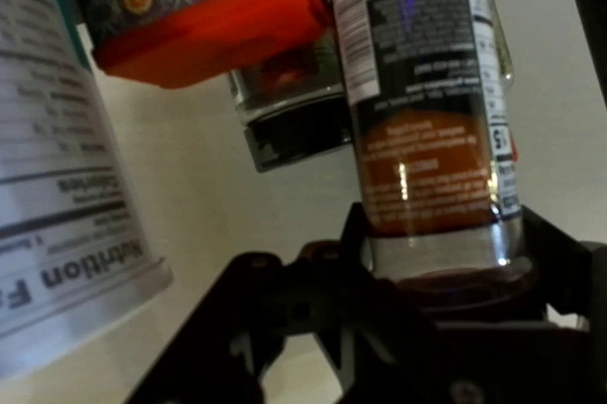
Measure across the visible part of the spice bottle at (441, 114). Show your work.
Actual size ≈ 4.5 cm
Edge pixels: (352, 127), (505, 105)
Size in the image = √((505 − 352)² + (127 − 105)²) = 155 px
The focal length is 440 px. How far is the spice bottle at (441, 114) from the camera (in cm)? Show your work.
Depth = focal length × actual size ÷ size in the image = 440 × 4.5 ÷ 155 = 12.8 cm
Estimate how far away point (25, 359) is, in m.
0.074
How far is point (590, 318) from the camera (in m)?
0.091
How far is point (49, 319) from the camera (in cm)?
7.8
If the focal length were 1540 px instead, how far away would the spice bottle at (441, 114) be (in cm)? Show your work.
Depth = focal length × actual size ÷ size in the image = 1540 × 4.5 ÷ 155 = 44.7 cm
